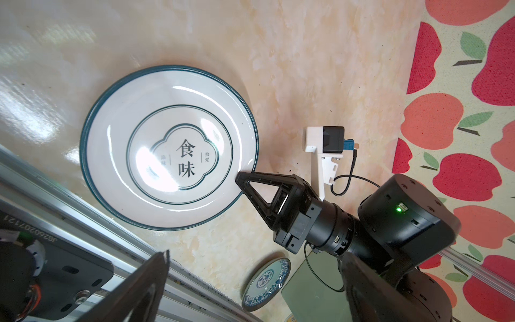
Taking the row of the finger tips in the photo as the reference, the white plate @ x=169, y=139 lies above it.
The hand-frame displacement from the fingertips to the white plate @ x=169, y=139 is 9.4 cm to the left, 1.5 cm up and 12.5 cm forward.
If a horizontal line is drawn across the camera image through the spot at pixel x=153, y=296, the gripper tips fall above it.
